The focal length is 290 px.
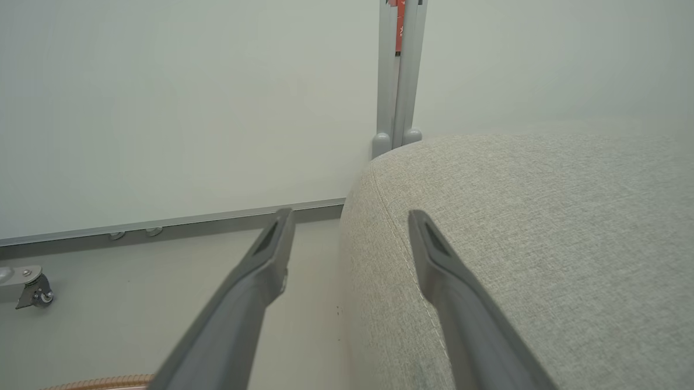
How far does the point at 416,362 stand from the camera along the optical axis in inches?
6.48

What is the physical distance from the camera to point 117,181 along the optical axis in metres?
0.589

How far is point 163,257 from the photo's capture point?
671 millimetres

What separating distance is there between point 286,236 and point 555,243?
174 millimetres

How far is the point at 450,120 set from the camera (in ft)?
2.098

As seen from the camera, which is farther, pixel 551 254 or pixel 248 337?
pixel 551 254

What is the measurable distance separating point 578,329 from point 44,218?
3.046 feet

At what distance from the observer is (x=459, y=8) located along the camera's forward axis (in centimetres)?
52.3

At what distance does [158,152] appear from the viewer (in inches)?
22.54

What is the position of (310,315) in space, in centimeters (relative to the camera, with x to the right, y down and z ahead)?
(-7.0, 23.2, 53.5)

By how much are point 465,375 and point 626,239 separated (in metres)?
0.187

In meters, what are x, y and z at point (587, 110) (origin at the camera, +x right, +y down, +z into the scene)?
(0.560, -0.197, 0.669)

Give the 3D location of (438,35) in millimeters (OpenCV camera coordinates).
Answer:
(168, -292, 543)

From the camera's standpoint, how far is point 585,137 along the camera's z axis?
0.293 meters

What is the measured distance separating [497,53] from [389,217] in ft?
1.649

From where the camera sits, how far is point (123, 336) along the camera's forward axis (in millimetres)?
502

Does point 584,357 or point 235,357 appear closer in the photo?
point 235,357

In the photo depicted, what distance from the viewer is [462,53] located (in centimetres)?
56.6

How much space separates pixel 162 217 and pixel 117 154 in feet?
0.537

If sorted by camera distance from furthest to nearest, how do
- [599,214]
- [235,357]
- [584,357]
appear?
[599,214], [584,357], [235,357]

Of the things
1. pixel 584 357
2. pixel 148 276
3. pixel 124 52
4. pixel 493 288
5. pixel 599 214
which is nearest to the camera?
pixel 584 357

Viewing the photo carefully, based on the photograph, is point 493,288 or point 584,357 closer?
point 584,357

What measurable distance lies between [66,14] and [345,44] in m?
0.449
